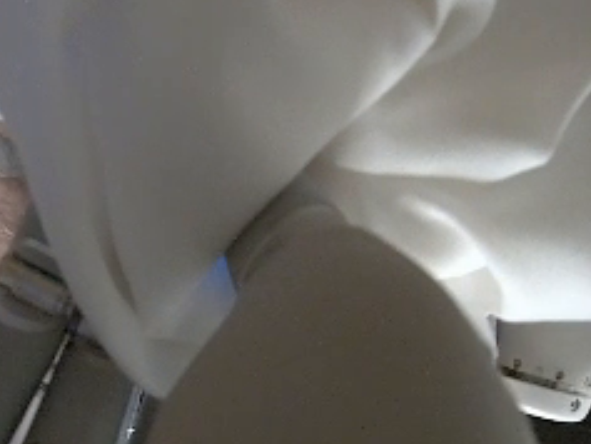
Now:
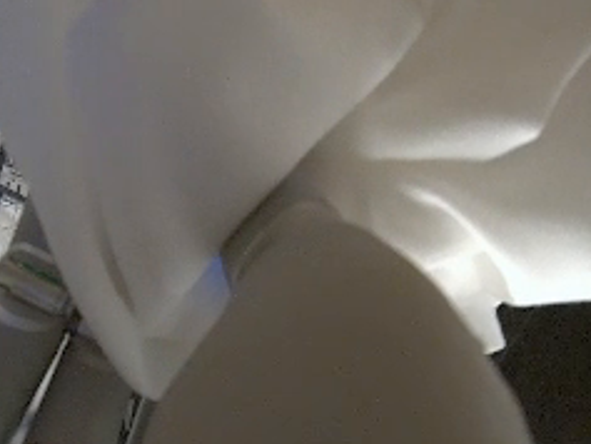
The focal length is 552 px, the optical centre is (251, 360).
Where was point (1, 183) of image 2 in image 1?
out of view
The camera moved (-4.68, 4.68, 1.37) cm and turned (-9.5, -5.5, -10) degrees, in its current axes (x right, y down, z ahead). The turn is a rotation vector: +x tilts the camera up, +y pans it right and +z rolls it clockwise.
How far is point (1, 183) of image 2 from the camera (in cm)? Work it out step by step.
Same point in image 1: out of view, so can't triangulate
Depth by eye ≈ 73.4 cm
